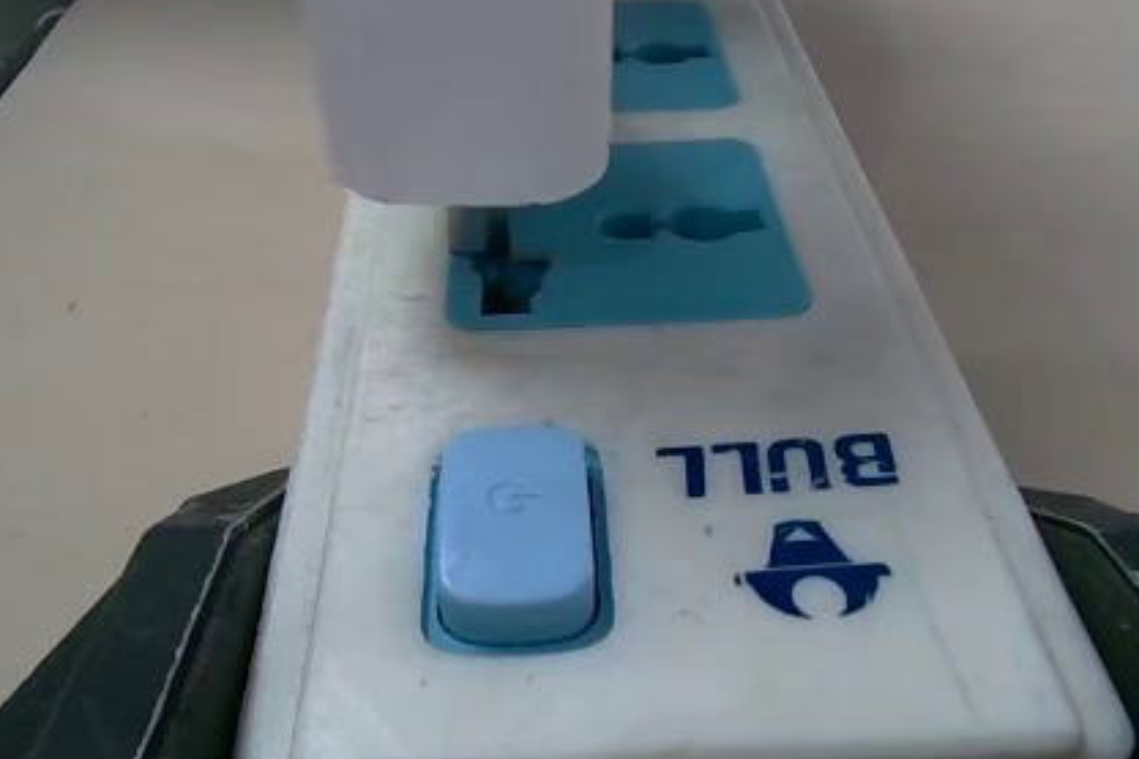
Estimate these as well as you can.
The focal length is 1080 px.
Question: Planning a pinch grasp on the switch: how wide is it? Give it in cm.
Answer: about 1.1cm

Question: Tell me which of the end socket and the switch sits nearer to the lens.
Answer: the switch

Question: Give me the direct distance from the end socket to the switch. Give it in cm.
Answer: about 4.6cm

